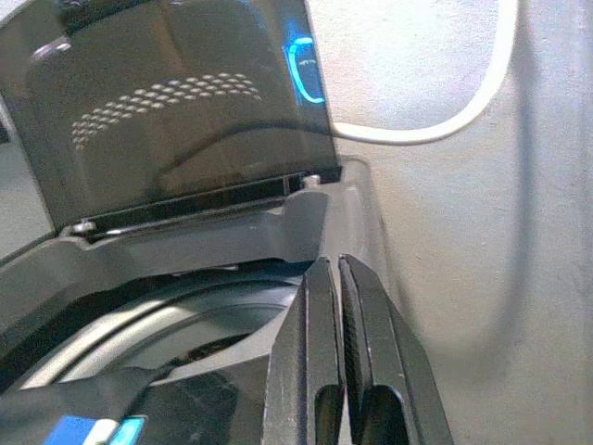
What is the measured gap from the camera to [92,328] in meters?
0.520

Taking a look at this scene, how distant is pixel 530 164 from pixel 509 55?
0.212m

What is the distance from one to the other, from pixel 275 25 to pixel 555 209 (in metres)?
0.488

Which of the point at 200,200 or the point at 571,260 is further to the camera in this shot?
the point at 571,260

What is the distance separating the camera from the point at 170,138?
1.541 ft

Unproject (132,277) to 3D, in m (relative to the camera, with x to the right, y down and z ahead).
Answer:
(-0.227, 0.085, 0.518)

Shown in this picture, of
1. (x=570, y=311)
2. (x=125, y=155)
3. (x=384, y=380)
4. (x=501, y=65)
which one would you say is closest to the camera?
(x=384, y=380)

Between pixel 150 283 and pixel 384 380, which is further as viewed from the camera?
pixel 150 283

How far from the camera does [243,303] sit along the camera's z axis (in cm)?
52.2

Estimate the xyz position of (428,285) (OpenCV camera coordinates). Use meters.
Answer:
(0.227, 0.117, 0.636)

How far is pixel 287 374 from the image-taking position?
71mm

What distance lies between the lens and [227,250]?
471mm

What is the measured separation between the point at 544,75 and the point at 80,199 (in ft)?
2.185

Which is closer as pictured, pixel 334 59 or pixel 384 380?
pixel 384 380

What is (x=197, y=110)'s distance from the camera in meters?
0.449

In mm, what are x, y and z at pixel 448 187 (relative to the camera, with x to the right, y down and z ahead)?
(239, -45, 580)

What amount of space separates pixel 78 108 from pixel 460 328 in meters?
0.681

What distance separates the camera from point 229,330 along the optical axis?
54.7 centimetres

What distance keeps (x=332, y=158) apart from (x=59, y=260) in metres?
0.390

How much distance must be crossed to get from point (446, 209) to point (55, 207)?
585 mm

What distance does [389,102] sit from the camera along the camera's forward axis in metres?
0.555

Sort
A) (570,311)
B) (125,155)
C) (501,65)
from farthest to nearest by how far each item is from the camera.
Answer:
(570,311) > (125,155) > (501,65)

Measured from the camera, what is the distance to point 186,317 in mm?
547
